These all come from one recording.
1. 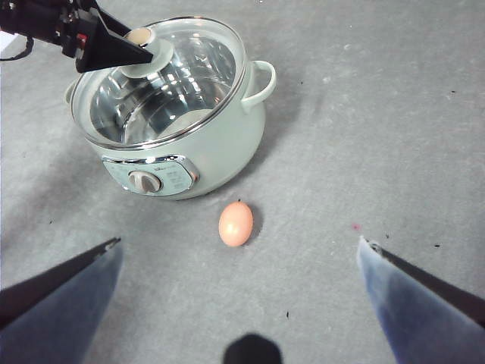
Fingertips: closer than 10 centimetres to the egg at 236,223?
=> no
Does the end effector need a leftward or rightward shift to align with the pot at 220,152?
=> left
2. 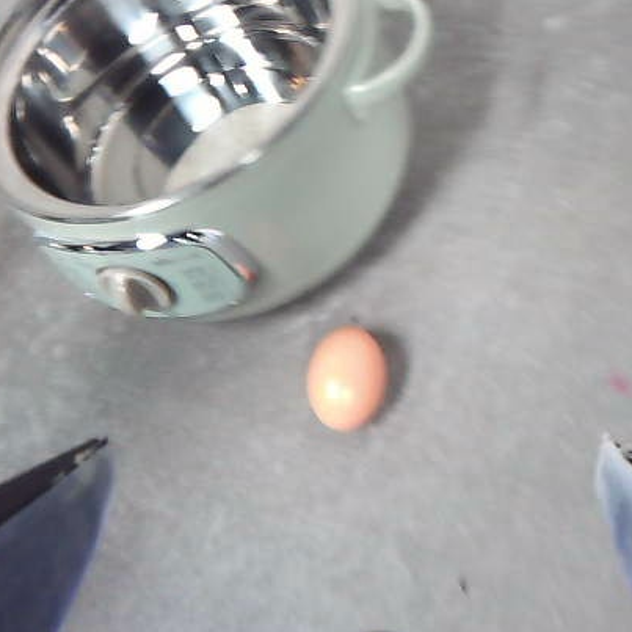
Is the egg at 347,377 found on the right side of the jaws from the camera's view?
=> no
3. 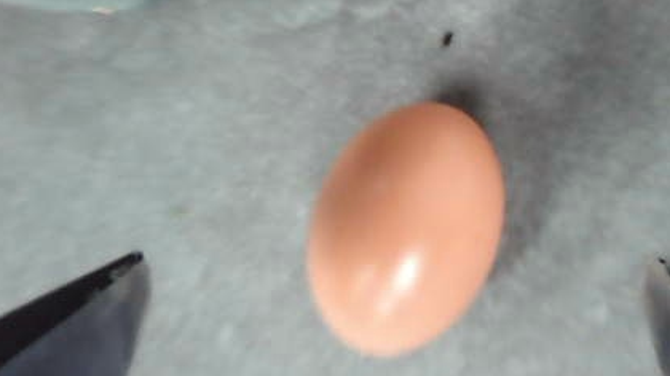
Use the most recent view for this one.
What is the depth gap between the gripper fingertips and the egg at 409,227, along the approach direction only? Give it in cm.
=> 1.6
